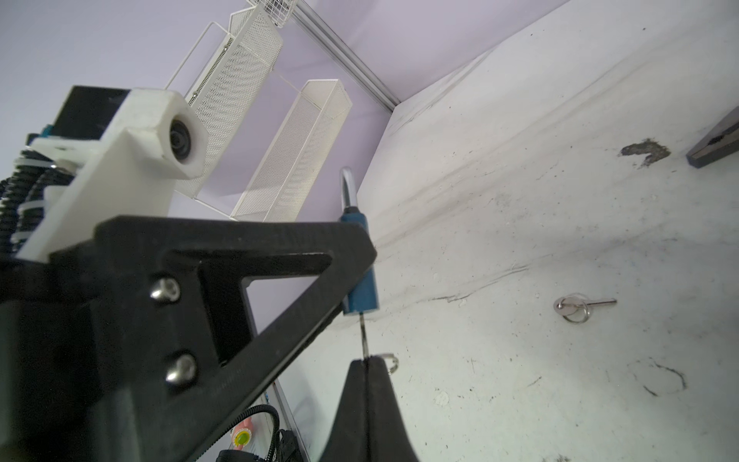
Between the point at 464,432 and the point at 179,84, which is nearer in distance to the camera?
the point at 464,432

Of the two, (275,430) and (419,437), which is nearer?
(419,437)

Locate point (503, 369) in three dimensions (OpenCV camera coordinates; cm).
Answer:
(12.4, 12.2, 23.2)

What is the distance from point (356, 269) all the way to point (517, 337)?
21.8 centimetres

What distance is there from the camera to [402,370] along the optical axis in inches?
12.44

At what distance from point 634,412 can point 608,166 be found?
18.6 centimetres

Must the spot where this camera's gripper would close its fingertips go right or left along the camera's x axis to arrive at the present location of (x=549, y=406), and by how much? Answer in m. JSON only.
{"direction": "right", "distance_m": 0.141}

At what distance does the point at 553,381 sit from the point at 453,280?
131 millimetres

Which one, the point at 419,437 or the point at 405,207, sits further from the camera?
the point at 405,207

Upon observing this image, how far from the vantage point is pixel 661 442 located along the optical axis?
0.497 ft

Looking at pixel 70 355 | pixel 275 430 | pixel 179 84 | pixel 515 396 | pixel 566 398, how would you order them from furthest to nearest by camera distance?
pixel 179 84 > pixel 275 430 > pixel 515 396 > pixel 566 398 > pixel 70 355

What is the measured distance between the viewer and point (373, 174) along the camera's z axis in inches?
25.36

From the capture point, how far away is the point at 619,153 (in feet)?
0.776

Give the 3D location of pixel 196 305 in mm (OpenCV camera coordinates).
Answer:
(-52, 24, 80)

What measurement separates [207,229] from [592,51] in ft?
1.428

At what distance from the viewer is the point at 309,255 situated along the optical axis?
0.294 feet

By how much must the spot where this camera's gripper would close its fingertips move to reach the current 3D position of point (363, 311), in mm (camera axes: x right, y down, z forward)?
(0, -21, -1)

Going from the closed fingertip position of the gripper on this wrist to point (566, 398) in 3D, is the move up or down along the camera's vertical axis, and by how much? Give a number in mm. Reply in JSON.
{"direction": "down", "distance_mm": 70}

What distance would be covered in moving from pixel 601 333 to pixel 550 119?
9.10 inches

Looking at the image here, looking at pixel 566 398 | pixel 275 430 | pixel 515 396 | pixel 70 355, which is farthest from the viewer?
pixel 275 430

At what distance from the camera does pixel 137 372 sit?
62mm

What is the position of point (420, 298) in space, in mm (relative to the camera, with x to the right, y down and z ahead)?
(73, 93, 346)

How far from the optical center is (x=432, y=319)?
31.5 centimetres

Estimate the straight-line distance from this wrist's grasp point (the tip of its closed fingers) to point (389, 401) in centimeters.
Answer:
2.5

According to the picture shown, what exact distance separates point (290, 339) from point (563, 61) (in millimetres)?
444

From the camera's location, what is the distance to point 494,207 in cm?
31.7

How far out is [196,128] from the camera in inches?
5.23
